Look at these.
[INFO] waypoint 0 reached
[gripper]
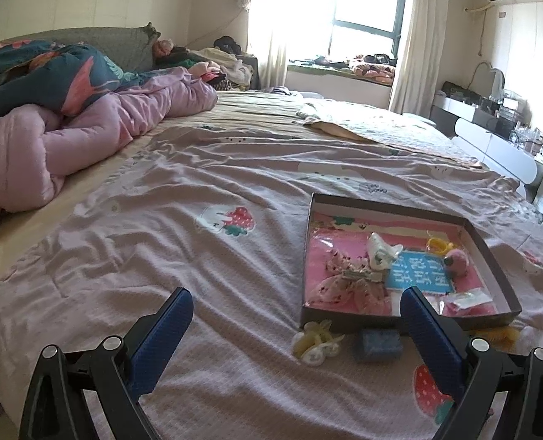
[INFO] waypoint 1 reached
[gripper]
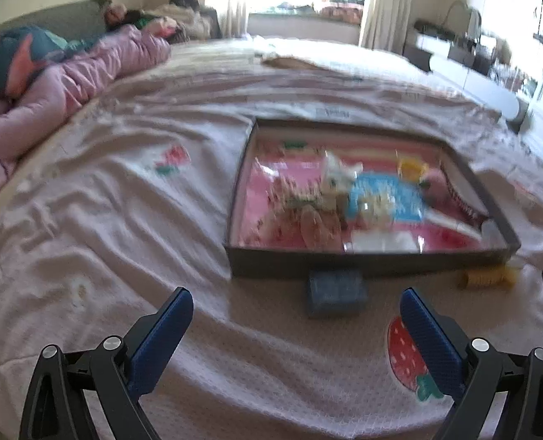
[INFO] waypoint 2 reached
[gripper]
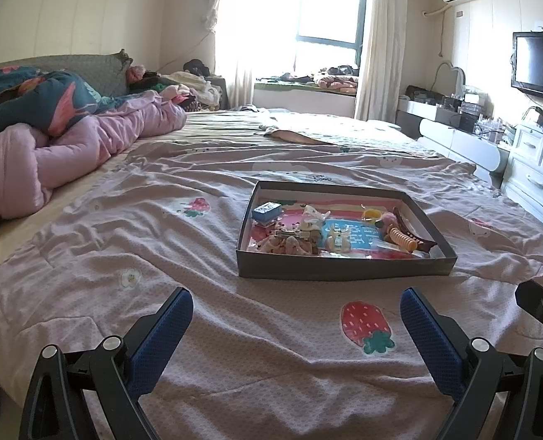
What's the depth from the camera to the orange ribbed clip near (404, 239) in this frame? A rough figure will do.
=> In this image, the depth of the orange ribbed clip near (404, 239) is roughly 32cm.
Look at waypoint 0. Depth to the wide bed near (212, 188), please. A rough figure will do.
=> From where the picture was taken, the wide bed near (212, 188) is about 44cm away.
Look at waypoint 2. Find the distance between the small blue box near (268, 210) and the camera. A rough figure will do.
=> From the lens, the small blue box near (268, 210) is about 39cm away.
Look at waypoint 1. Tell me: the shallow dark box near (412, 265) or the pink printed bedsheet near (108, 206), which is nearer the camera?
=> Measured from the camera, the closer of the shallow dark box near (412, 265) and the pink printed bedsheet near (108, 206) is the shallow dark box.
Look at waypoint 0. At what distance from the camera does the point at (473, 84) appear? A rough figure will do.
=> The point at (473, 84) has a depth from the camera of 191cm.
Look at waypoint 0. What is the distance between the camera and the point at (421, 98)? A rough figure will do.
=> Along the camera's viewing axis, the point at (421, 98) is 223cm out.
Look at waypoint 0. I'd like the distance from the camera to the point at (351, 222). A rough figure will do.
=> Relative to the camera, the point at (351, 222) sits at a depth of 40cm.
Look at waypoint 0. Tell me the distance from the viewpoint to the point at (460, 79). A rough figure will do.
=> The camera depth at the point at (460, 79) is 203cm.
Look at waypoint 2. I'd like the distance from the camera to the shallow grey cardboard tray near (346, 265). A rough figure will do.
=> The distance between the camera and the shallow grey cardboard tray near (346, 265) comes out to 29cm.
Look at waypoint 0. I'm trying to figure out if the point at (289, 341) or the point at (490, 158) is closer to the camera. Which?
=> Between the point at (289, 341) and the point at (490, 158), the one more in the foreground is the point at (289, 341).
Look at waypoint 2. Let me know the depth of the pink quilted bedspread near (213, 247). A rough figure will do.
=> In camera coordinates, the pink quilted bedspread near (213, 247) has a depth of 35cm.
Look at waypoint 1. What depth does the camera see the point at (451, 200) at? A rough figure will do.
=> In camera coordinates, the point at (451, 200) has a depth of 25cm.
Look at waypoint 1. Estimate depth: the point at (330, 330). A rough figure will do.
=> The camera sees the point at (330, 330) at a depth of 17cm.
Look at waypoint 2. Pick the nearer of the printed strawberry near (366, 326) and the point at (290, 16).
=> Checking the printed strawberry near (366, 326) against the point at (290, 16), the one with less depth is the printed strawberry near (366, 326).
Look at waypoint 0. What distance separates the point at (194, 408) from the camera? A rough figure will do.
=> The distance from the camera to the point at (194, 408) is 16cm.
